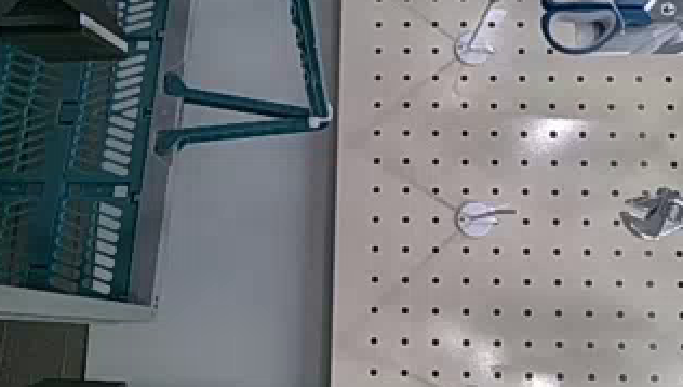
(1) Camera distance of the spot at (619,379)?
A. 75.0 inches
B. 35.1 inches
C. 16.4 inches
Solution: C. 16.4 inches
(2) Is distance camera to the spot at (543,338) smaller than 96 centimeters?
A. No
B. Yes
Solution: B. Yes
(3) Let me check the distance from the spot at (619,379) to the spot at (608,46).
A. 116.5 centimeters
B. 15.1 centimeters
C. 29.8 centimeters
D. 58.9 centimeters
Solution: C. 29.8 centimeters
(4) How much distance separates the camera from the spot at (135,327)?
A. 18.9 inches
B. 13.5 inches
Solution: A. 18.9 inches
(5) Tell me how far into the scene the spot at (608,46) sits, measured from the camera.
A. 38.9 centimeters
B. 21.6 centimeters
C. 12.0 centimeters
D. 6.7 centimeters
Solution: A. 38.9 centimeters
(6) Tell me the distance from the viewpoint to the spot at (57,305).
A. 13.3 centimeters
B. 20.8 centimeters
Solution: B. 20.8 centimeters
